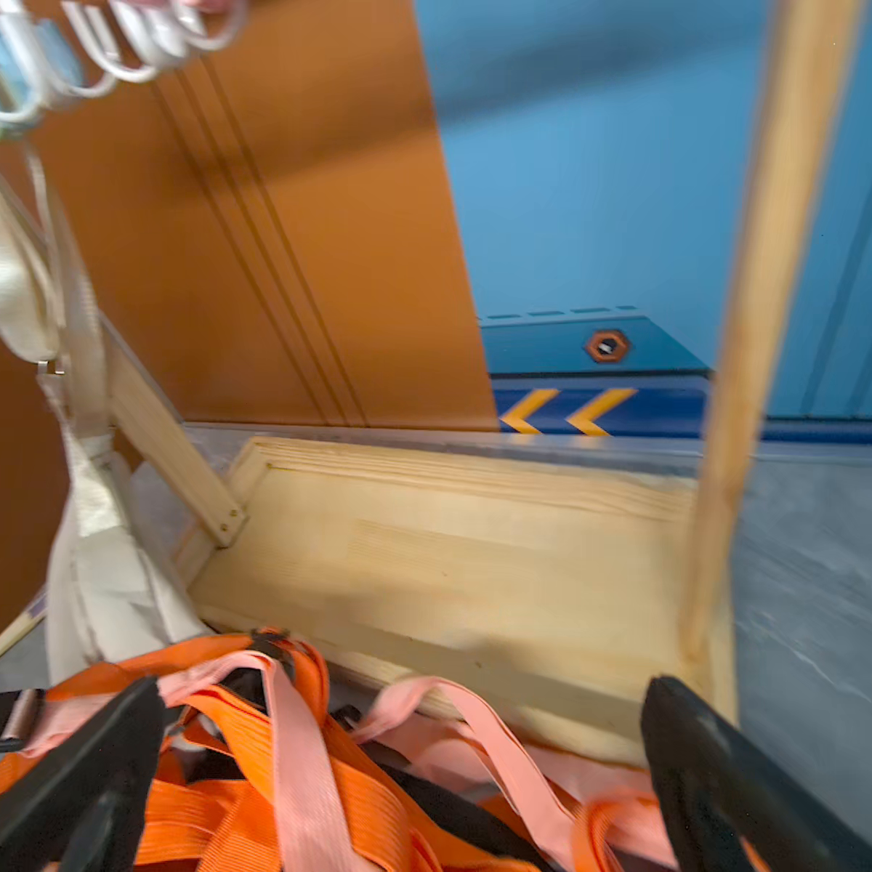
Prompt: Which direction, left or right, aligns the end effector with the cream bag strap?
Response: left

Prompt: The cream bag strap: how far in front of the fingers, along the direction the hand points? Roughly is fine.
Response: approximately 0.22 m

